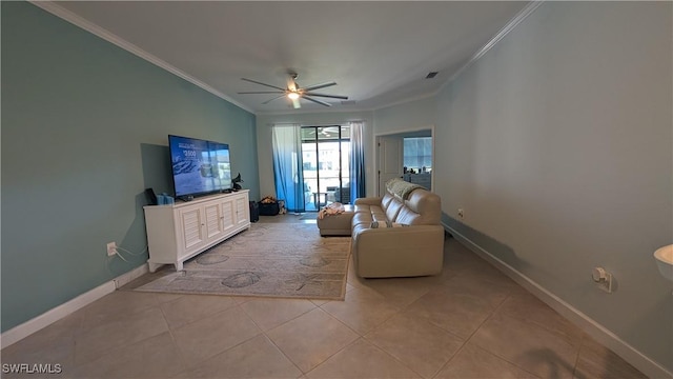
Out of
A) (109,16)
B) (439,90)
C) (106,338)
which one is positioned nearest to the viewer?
(106,338)

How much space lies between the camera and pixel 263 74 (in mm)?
3463

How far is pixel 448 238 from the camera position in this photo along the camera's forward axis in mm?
3783

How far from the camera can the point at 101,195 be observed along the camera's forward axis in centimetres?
230

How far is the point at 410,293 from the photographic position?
221 cm

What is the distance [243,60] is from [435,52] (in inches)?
95.7

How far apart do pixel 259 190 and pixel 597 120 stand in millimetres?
5888

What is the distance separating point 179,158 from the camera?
2.98 m

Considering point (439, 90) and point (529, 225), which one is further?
point (439, 90)

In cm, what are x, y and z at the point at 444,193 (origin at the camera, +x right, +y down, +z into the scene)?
(196, 7, 424)

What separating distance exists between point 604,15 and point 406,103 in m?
3.57

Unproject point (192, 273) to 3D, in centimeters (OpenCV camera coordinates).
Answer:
(-166, 97, 271)

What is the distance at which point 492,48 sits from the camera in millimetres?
2645

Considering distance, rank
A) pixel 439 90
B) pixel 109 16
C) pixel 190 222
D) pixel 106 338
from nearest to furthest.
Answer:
pixel 106 338 → pixel 109 16 → pixel 190 222 → pixel 439 90

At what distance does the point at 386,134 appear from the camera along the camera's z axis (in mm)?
5438

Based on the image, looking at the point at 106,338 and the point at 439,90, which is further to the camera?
the point at 439,90

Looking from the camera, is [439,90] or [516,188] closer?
[516,188]

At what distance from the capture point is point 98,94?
2271 millimetres

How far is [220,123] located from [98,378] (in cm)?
389

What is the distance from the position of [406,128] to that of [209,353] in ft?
15.7

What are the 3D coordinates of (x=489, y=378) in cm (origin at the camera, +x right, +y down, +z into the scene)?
(86, 106, 131)

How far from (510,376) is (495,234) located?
5.66 ft

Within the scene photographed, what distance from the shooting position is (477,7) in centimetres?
205
